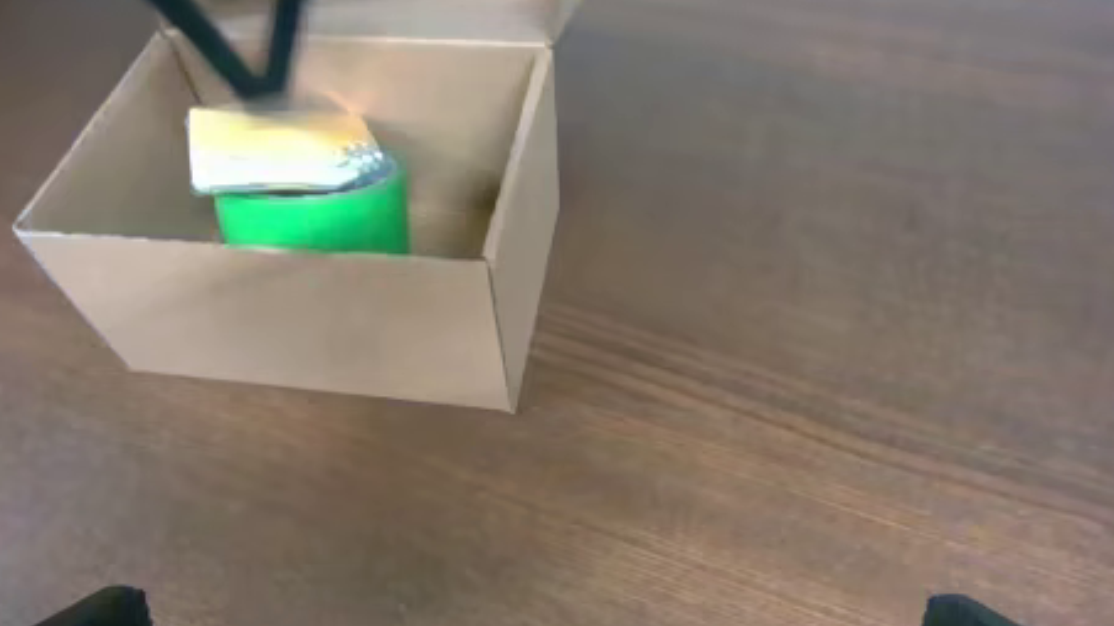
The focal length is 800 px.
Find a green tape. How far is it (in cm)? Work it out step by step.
Pixel: (351, 218)
Edges: (219, 219), (406, 209)
Span in the image = sqrt((406 - 219)**2 + (219 - 209)**2) = 187 px
Physical span ~ 8.2 cm
Distance from the camera = focal length * physical span / span in the image = 800 * 8.2 / 187 = 35.1 cm
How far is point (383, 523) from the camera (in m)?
0.332
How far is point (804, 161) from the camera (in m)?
0.451
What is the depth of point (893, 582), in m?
0.304
